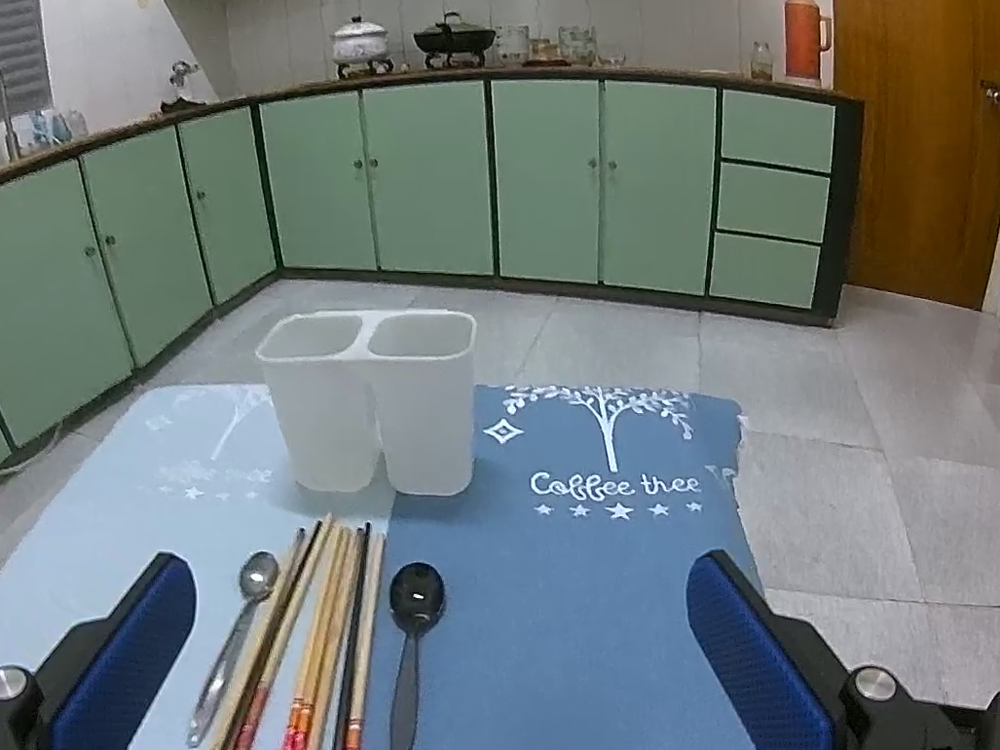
Q: Would it be false to say the metal spoon at <237, 644> is to the right of the black spoon at <414, 649> from the camera's view?
A: yes
Q: If someone pokes the right side of the black spoon at <414, 649> from the camera's perspective, does it slide closer or farther with respect to the metal spoon at <237, 644>?
A: closer
